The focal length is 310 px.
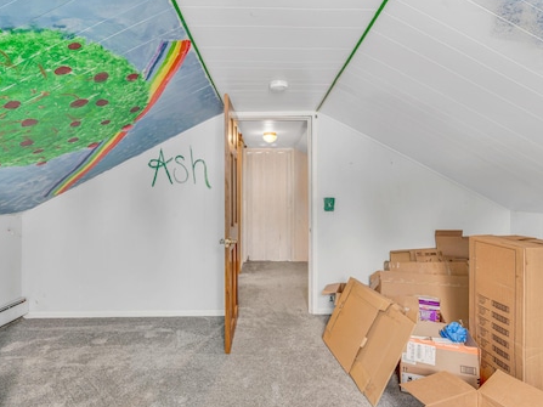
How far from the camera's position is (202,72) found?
2.12m

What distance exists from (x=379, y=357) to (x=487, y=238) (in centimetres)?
97

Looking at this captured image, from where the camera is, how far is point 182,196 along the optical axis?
3.21m

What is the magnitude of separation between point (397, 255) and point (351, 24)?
2.21m

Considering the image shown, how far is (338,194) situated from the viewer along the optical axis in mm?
3089

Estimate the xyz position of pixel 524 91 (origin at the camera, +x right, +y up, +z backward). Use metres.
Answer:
(1.09, 0.48, -1.28)

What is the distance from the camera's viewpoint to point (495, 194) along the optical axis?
108 inches

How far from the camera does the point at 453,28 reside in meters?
1.21

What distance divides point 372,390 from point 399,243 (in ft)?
5.16

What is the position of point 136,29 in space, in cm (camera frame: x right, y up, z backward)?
(-61, 80, -143)

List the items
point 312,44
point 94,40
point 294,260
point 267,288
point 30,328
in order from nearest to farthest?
1. point 94,40
2. point 312,44
3. point 30,328
4. point 267,288
5. point 294,260

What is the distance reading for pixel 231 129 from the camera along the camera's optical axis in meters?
2.64

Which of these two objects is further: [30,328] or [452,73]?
[30,328]

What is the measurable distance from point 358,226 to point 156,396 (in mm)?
2170

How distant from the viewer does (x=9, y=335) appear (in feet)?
9.09

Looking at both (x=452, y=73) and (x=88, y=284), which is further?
(x=88, y=284)

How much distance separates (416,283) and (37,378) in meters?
2.81

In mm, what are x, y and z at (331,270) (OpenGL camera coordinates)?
(603, -664, -3096)

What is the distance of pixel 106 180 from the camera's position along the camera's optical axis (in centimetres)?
316

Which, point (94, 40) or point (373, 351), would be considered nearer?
point (94, 40)

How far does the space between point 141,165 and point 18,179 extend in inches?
39.4

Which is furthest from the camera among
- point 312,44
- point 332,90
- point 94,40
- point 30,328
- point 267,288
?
point 267,288

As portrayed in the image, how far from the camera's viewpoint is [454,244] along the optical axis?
9.71ft
